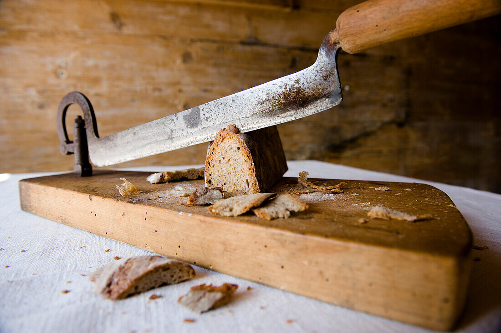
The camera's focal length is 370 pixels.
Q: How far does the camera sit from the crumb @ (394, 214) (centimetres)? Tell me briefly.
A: The z-distance from the camera to the crumb @ (394, 214) is 27.4 centimetres.
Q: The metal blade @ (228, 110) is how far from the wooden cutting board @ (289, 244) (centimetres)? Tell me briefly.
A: Straight-line distance, the wooden cutting board @ (289, 244) to the metal blade @ (228, 110): 17.1 centimetres.
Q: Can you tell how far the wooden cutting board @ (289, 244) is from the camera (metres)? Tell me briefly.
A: The z-distance from the camera to the wooden cutting board @ (289, 244) is 0.249 metres.
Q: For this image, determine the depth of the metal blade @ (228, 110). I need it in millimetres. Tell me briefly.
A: The z-distance from the camera to the metal blade @ (228, 110) is 372 millimetres.
